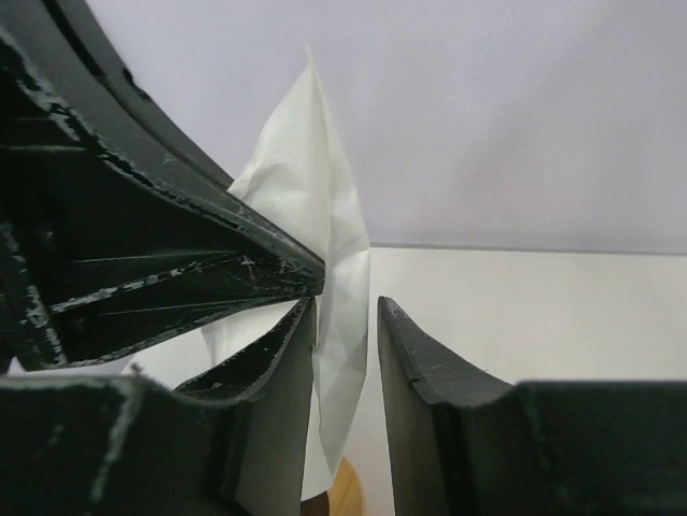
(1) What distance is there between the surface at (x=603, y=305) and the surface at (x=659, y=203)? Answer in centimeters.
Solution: 14.6
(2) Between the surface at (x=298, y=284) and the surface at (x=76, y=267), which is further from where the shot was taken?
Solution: surface at (x=298, y=284)
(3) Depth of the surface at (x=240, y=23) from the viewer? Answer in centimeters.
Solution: 55.4
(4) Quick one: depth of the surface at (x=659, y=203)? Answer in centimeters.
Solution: 52.0
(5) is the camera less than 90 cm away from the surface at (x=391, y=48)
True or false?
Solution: True
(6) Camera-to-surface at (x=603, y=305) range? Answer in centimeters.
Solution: 51.9
